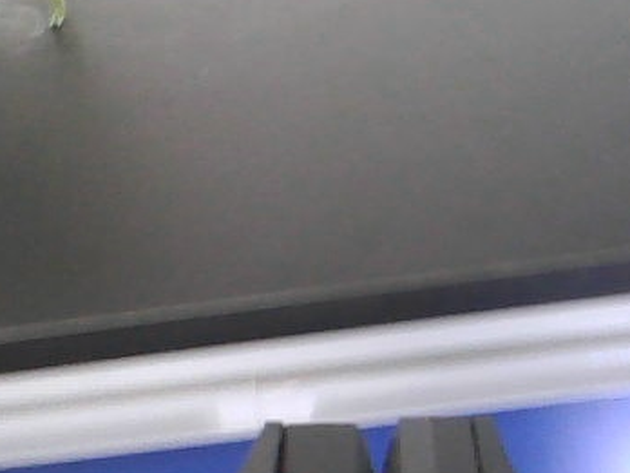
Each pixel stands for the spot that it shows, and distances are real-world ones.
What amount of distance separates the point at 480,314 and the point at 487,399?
0.202 feet

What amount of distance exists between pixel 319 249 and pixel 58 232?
0.129 m

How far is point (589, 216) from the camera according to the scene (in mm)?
368

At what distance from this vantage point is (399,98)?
48.9 cm

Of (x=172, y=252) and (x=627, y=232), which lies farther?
(x=172, y=252)

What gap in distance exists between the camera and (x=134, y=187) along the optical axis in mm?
451

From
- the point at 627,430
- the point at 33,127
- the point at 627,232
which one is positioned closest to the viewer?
the point at 627,232

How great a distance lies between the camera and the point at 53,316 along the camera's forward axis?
37.8 cm

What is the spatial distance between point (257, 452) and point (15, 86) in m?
0.534

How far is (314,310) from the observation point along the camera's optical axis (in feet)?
1.206

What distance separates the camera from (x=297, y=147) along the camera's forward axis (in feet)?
1.506

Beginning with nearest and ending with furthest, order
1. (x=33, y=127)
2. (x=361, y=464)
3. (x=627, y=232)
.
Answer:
1. (x=361, y=464)
2. (x=627, y=232)
3. (x=33, y=127)

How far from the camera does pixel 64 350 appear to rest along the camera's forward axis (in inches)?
15.09

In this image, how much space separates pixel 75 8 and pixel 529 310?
0.490 metres

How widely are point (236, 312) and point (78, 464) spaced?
0.153 m

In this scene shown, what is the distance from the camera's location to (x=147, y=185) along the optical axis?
44.8 centimetres

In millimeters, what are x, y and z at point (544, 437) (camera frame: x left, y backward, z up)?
(-115, -440, -101)

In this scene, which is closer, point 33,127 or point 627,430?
point 627,430

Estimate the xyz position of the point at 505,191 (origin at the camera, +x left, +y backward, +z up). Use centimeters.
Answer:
(-8.5, -39.3, 2.0)

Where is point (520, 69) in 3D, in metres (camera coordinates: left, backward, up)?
(-0.115, -0.496, 0.093)

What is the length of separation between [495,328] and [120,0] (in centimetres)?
46.4

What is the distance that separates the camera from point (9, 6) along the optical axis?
745 millimetres

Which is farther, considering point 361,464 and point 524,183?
point 524,183
